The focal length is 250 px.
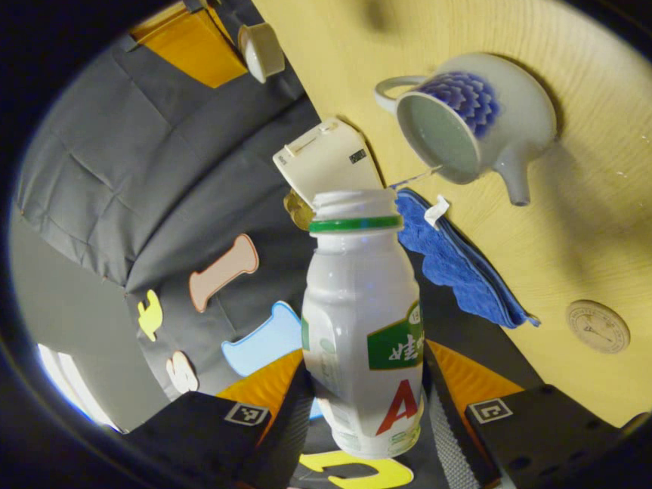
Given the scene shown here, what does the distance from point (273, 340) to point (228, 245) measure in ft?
1.141

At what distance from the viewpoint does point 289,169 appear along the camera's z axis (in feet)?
1.393

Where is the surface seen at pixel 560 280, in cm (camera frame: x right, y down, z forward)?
(24.8, 4.6, 16.5)

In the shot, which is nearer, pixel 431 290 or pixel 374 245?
pixel 374 245

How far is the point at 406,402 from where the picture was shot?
8.7cm

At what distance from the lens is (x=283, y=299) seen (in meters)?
0.604

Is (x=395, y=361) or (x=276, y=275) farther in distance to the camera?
(x=276, y=275)

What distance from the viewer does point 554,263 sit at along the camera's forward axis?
0.541 ft

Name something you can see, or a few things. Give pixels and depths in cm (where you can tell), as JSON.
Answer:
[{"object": "open teapot", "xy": [477, 122]}, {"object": "blue cloth", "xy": [458, 258], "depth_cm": 32.5}, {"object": "water bottle", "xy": [364, 330]}]

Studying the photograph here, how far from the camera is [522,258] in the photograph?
22.0cm

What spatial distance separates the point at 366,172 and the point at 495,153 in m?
0.412

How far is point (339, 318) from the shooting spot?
0.086 m

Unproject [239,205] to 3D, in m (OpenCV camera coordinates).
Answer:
(-0.279, -0.138, 0.724)

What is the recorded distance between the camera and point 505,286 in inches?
11.32

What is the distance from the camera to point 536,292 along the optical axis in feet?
0.729

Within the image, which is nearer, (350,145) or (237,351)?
(350,145)

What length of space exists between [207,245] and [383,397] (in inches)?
30.63

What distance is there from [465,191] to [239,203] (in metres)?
0.650
